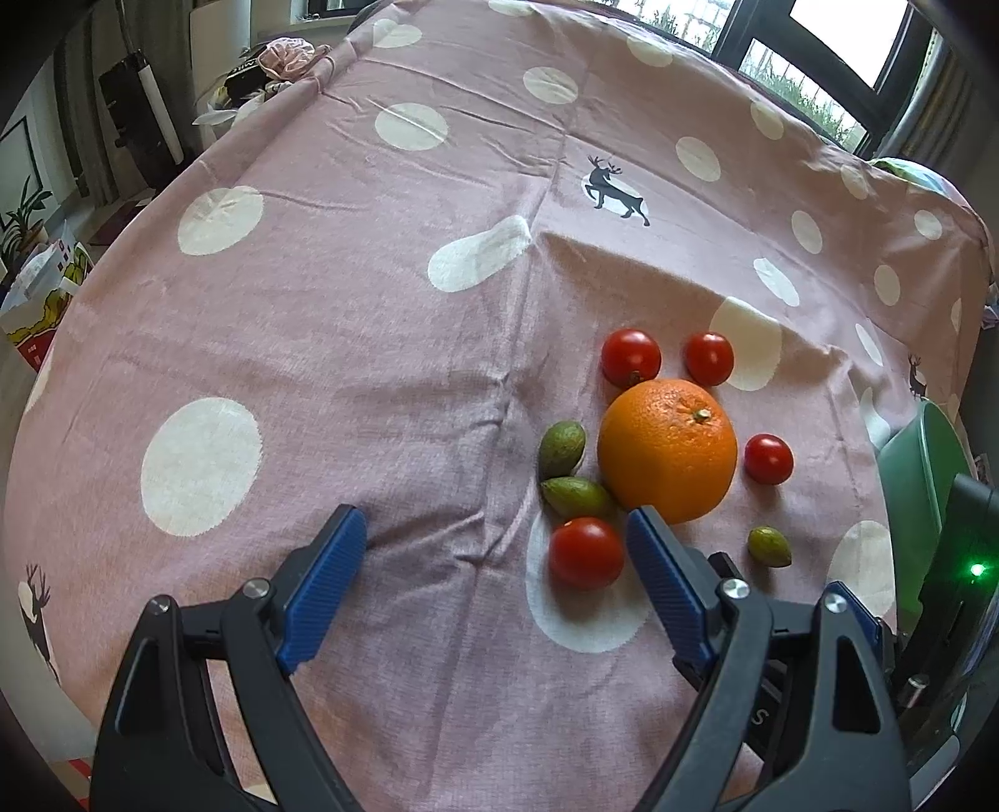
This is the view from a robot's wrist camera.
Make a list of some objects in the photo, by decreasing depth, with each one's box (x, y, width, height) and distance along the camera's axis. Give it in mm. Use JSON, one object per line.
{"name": "red cherry tomato", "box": [684, 332, 50, 54], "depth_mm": 195}
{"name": "red cherry tomato", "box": [601, 329, 60, 60], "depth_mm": 178}
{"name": "red cherry tomato", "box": [744, 433, 50, 52], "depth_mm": 168}
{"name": "small green fruit", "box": [538, 420, 48, 61], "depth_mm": 153}
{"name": "small green fruit", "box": [747, 526, 45, 42], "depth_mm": 146}
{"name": "small green fruit", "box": [541, 477, 73, 43], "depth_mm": 143}
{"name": "orange fruit", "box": [598, 379, 140, 145], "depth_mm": 128}
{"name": "red cherry tomato", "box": [548, 517, 77, 73], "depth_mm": 125}

